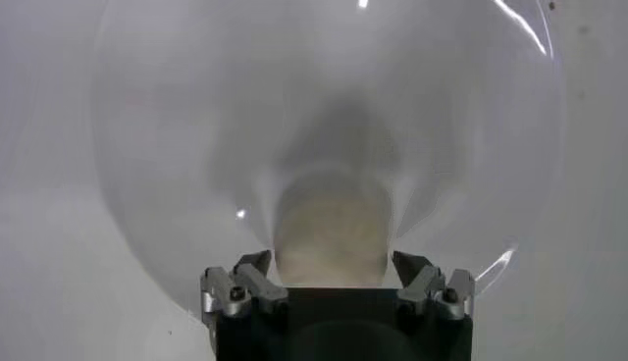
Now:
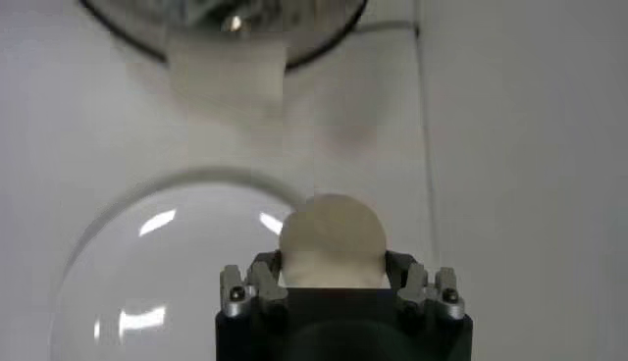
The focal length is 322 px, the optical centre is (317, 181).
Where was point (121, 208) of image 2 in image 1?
out of view
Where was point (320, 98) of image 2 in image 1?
out of view
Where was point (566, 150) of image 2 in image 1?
out of view
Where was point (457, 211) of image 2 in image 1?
out of view
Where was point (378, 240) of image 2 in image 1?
moved
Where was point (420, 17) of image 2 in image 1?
out of view
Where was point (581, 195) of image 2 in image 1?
out of view
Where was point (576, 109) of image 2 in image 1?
out of view
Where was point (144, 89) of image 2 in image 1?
out of view
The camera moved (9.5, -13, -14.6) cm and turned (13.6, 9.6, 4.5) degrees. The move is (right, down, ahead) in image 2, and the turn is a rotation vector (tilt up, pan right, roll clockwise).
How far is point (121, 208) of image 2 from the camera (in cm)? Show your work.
Match in image 1: out of view, so can't triangulate
Depth by eye ≈ 36.6 cm
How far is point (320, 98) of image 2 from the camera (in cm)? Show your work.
Match in image 1: out of view, so can't triangulate
Depth by eye ≈ 44.6 cm
